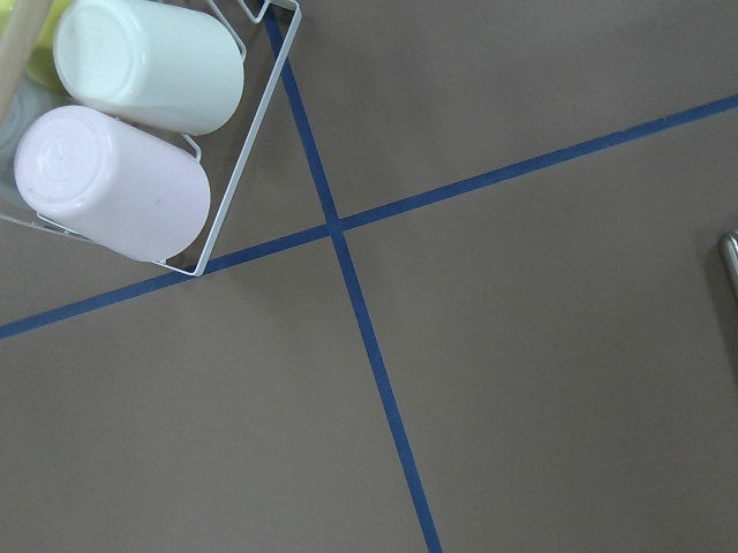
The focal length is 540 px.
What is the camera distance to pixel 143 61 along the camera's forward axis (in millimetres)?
269

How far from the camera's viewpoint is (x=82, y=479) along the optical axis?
41.1cm

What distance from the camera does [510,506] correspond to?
1.307ft

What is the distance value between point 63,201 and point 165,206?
0.052 meters

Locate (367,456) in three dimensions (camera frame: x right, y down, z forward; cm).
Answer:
(-0.2, 13.4, 40.5)

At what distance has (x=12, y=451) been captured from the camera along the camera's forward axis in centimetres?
41.5

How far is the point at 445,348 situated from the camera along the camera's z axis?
408mm

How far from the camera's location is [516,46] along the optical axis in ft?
1.383

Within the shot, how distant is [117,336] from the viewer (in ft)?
1.372

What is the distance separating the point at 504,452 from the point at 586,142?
24.5 centimetres

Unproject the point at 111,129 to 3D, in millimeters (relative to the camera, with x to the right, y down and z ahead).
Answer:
(-127, -74, 264)

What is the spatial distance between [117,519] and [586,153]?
0.456 metres

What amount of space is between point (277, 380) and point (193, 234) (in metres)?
0.139

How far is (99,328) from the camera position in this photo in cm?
41.9

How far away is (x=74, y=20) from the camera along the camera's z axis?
27.0cm

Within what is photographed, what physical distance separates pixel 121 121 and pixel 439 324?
0.830ft

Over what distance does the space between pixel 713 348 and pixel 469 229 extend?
20.2 cm

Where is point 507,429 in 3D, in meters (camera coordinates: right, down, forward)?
(0.104, 0.112, 0.402)
